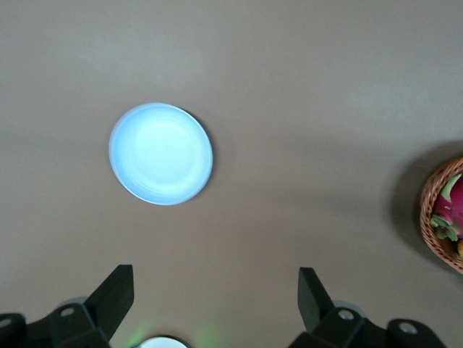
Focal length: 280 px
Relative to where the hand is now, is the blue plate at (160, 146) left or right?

The answer is left.

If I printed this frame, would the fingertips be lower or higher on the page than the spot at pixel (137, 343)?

In the frame, the fingertips appear higher than the spot at pixel (137, 343).

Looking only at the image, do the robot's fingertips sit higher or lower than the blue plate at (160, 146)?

The robot's fingertips are lower in the image.

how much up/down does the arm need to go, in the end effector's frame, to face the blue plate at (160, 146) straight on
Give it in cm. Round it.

Should be 9 cm up.

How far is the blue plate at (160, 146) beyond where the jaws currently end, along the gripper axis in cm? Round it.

41 cm forward.

